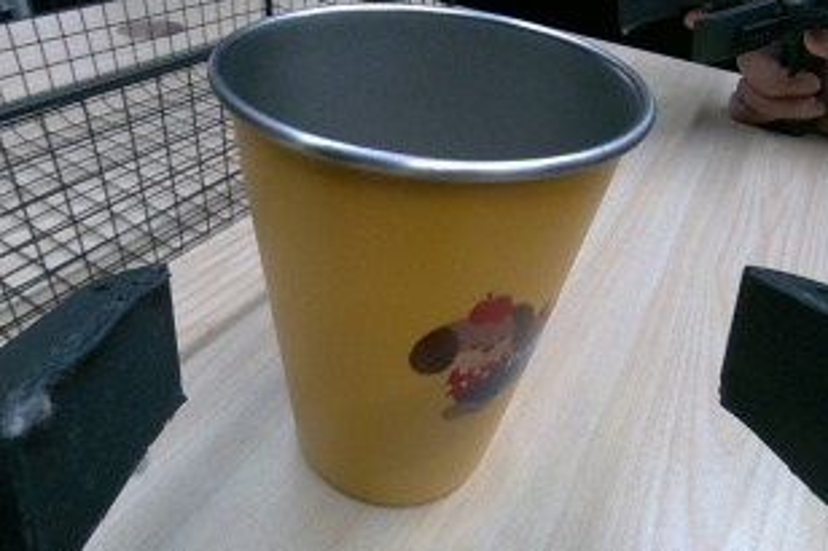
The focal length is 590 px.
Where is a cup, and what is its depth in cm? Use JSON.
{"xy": [439, 122], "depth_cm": 15.7}
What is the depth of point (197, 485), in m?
0.160
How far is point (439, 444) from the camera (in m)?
0.138
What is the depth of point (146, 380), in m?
0.079
